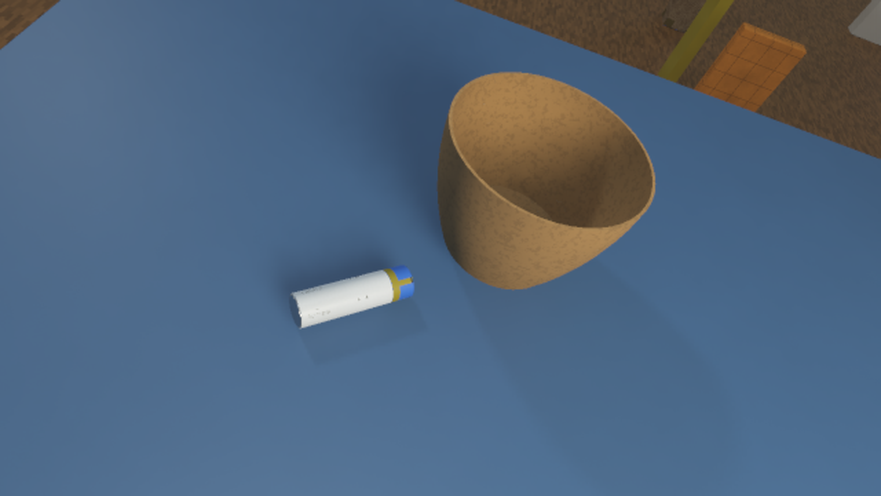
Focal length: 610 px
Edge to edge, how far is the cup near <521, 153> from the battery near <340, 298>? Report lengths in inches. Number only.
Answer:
1
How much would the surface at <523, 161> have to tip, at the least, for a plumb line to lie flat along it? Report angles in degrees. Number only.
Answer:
19
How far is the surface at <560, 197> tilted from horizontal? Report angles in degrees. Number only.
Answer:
70
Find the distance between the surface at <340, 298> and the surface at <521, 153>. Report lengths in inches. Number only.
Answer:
5
